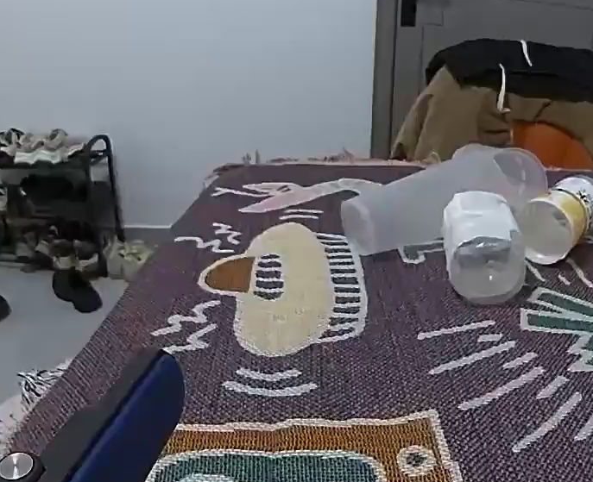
(1) How far is the patterned purple tablecloth located at (486,399) from the yellow-labelled bottle located at (563,215)?
Solution: 21 cm
(2) Find the depth of pixel (577,410).
Solution: 28 cm
(3) How far is the yellow-labelled bottle located at (563,215) from me, looking through this camera?
Solution: 43 cm
(4) please estimate depth for the patterned purple tablecloth located at (486,399)
Solution: 30 cm
(5) What's the depth to the shoe rack located at (41,191)?
Solution: 190 cm
